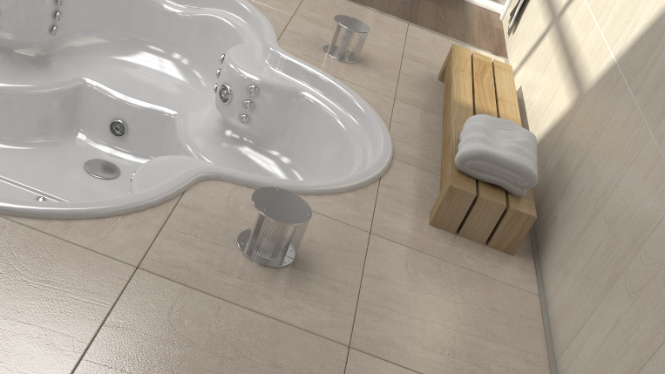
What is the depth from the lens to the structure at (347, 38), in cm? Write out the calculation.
Edges: (354, 17), (341, 61)
True size across the view ≈ 18.0 cm
Apparent size = √((354 − 341)² + (61 − 17)²) = 46 px
Focal length ≈ 770 px
Distance from the camera = focal length × true size / apparent size = 770 × 18.0 / 46 = 301.3 cm
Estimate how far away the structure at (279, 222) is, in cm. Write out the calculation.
Edges: (286, 190), (261, 264)
True size across the view ≈ 18.8 cm
Apparent size = √((286 − 261)² + (264 − 190)²) = 78 px
Distance from the camera = focal length × true size / apparent size = 770 × 18.8 / 78 = 185.6 cm
